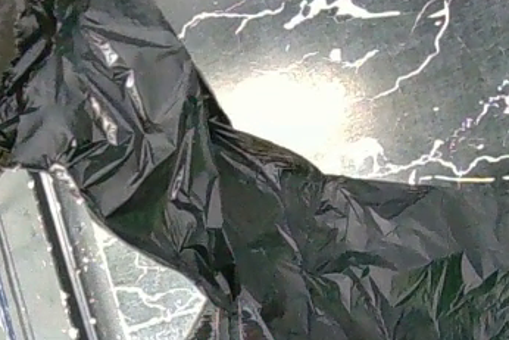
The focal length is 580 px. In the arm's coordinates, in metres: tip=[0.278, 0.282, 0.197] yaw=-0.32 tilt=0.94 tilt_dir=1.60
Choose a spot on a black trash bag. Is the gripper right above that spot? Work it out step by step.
Black trash bag: at (406, 296)
Where the gripper would land: (296, 293)
Gap right in the picture: about 0.028 m
Gap up in the picture: about -0.005 m
Picture right, in the arm's axes = (cos(yaw), sin(yaw)) = (cos(-0.32), sin(-0.32)) = (0.949, -0.315)
Picture up, in the arm's axes = (-sin(yaw), cos(yaw)) = (0.315, 0.949)
Move = gap right * picture right + gap up * picture up = 0.028 * (0.949, -0.315) + (-0.005) * (0.315, 0.949) = (0.025, -0.014) m
New position = tip + move = (0.278, 0.282) + (0.025, -0.014) = (0.303, 0.268) m
Length of the move = sqrt(0.025^2 + (-0.014)^2) = 0.029 m
Lined up (within 0.02 m)? 0.029 >= 0.02, so no
